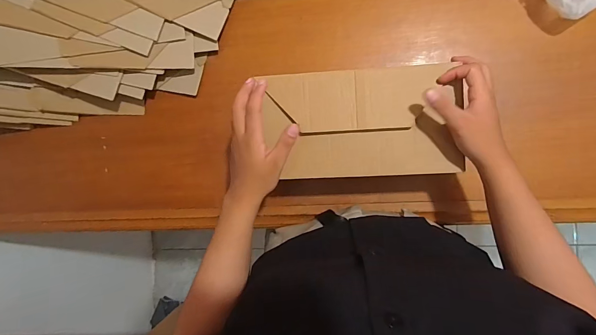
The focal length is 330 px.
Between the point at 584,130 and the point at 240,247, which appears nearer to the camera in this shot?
the point at 240,247

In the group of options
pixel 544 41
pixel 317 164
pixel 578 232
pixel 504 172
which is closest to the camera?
pixel 504 172

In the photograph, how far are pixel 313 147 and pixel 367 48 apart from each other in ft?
0.700

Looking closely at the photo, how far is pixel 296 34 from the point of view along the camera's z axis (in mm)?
555

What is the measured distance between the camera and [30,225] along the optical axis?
669mm

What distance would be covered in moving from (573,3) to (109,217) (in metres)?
0.804

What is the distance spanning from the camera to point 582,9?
0.457 m

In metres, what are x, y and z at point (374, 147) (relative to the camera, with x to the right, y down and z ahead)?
(0.102, -0.026, 0.443)

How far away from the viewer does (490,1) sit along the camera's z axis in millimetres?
515

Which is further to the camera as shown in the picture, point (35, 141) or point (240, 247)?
point (35, 141)

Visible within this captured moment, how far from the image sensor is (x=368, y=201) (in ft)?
1.763

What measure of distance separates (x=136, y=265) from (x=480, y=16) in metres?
1.386

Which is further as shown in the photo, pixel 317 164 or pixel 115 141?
pixel 115 141

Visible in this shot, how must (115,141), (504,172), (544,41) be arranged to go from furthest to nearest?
(115,141)
(544,41)
(504,172)

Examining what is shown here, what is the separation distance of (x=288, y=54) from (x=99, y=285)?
111.8 centimetres

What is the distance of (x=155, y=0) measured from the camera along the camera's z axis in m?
0.527

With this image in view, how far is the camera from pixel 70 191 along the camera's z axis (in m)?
0.633

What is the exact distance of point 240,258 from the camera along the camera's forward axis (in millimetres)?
405

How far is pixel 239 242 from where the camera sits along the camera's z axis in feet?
1.333

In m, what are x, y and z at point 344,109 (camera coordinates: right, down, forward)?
(0.060, -0.076, 0.430)

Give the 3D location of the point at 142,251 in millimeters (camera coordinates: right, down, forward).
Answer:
(-636, 343, 1357)

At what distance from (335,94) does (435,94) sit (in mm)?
121

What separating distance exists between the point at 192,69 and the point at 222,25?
0.290 feet
